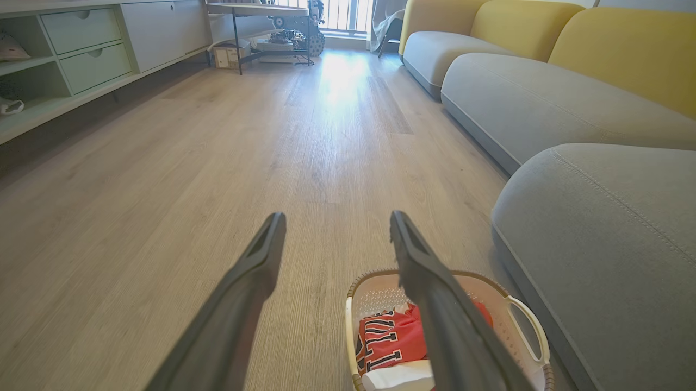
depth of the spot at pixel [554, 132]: 30.7 in
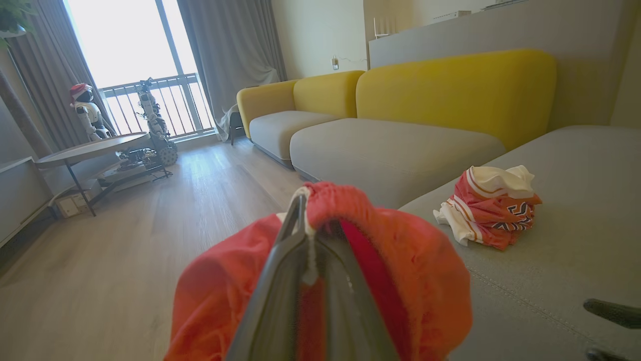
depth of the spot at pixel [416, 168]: 32.3 in
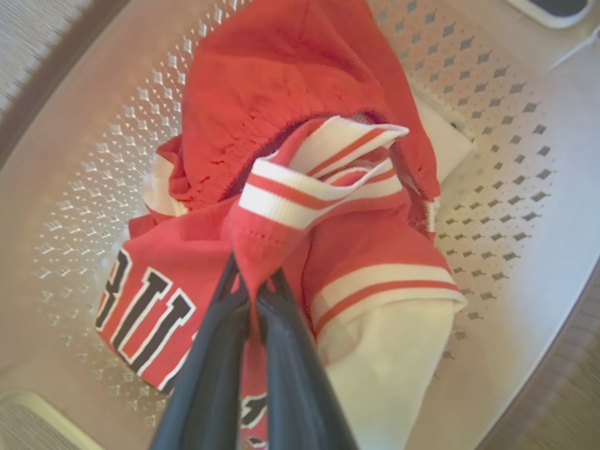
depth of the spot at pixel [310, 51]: 6.5 in
